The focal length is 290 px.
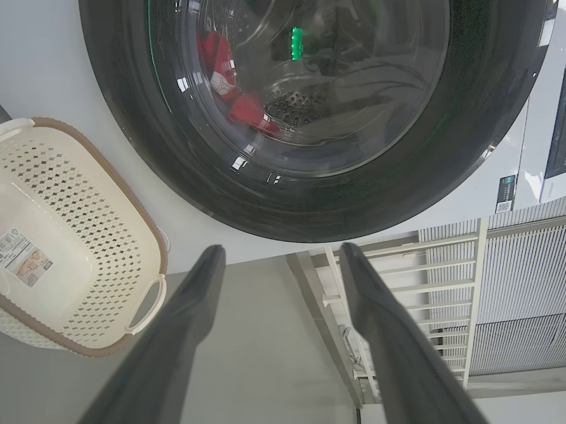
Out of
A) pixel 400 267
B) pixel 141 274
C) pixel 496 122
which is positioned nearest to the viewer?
pixel 496 122

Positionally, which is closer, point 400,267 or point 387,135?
point 387,135

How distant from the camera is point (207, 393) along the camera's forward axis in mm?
723

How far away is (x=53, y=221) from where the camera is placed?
45.2cm

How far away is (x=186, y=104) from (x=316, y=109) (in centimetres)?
18.1

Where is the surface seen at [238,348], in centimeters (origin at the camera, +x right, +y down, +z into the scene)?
(-14.0, 43.1, 90.9)

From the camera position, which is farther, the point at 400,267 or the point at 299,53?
the point at 400,267

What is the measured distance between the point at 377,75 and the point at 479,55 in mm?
112

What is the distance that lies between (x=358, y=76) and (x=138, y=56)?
270 millimetres

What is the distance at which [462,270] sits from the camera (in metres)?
1.646

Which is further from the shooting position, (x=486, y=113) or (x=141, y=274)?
(x=141, y=274)

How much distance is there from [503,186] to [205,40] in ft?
1.515

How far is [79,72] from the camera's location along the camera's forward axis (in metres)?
0.358

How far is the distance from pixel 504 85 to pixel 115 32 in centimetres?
41.8

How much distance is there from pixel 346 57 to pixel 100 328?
0.499 metres

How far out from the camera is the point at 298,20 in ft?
1.171

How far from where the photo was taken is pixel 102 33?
295mm

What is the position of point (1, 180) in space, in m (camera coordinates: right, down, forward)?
(-0.404, -0.045, 0.390)

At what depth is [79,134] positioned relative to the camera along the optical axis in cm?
38.7

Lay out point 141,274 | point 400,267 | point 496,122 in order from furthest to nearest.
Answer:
point 400,267 → point 141,274 → point 496,122

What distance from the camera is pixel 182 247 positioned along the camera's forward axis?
538mm

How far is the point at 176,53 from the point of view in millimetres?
342

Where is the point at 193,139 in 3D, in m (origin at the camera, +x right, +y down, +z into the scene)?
(-0.118, -0.096, 0.377)
